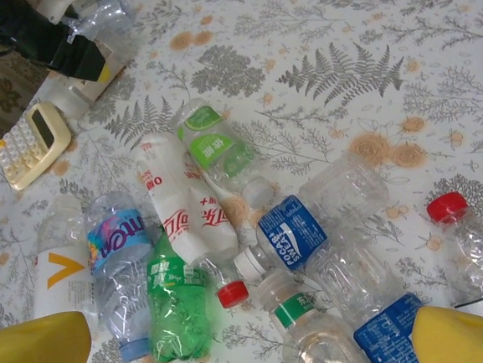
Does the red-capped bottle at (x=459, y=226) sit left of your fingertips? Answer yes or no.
No
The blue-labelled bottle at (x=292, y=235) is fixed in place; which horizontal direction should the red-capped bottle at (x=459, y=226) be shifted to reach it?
Left
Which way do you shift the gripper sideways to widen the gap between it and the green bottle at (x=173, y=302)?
Right
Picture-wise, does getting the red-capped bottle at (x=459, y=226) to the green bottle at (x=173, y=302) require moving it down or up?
Down
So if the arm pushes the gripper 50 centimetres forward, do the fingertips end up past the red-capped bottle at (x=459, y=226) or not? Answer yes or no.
Yes
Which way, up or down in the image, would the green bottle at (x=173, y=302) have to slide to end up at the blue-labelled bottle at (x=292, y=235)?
Up
